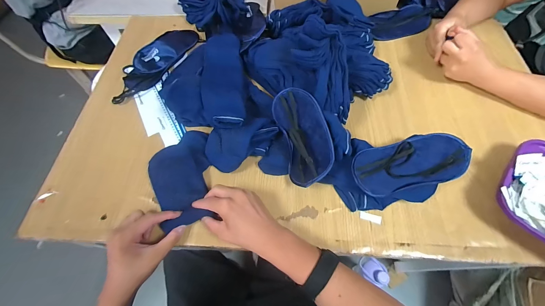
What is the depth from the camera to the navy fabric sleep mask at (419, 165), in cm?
39.9
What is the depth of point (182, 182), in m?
0.418
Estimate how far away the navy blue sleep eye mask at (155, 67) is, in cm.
58.0
